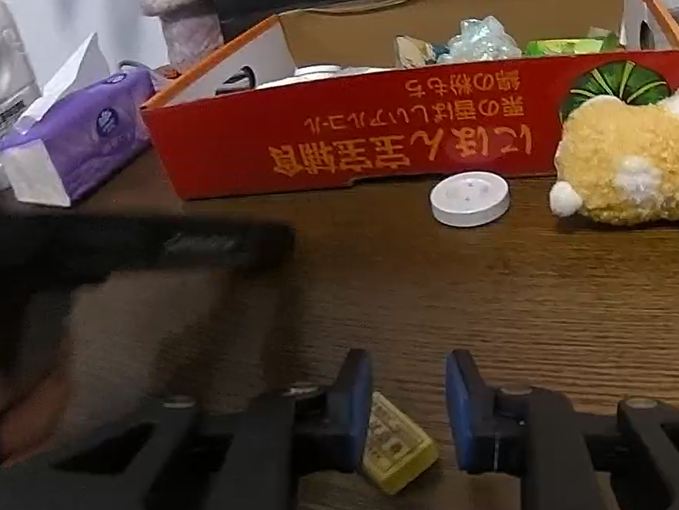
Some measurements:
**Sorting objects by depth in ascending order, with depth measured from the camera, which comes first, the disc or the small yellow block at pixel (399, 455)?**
The small yellow block

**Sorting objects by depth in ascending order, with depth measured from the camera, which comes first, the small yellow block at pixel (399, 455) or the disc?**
The small yellow block

